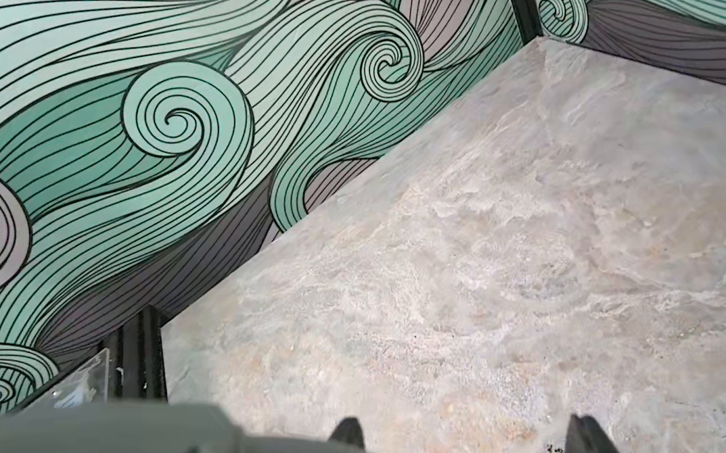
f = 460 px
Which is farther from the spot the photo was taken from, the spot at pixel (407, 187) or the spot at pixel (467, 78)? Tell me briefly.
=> The spot at pixel (467, 78), I'd say.
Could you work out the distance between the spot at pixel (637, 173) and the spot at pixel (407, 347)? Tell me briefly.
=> Approximately 30.1 cm.
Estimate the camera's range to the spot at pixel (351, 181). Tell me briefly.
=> Depth: 71.5 cm.
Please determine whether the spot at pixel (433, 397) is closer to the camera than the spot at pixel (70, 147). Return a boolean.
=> True
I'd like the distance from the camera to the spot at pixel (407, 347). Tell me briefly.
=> It's roughly 47.0 cm from the lens.
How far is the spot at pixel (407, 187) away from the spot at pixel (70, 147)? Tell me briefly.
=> Best guess: 40.7 cm.
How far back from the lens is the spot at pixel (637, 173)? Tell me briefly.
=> Roughly 44.7 cm from the viewpoint.
